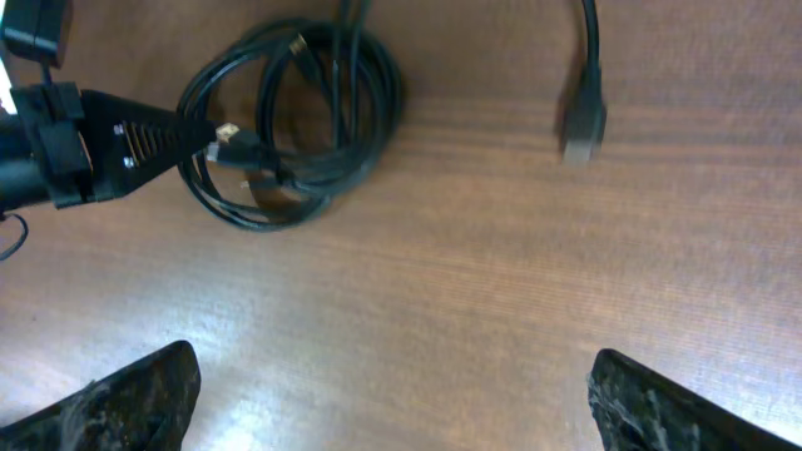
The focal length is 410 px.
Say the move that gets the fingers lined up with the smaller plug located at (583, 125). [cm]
right 10.2 centimetres and up 2.7 centimetres
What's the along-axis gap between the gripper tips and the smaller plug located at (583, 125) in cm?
15.5 centimetres
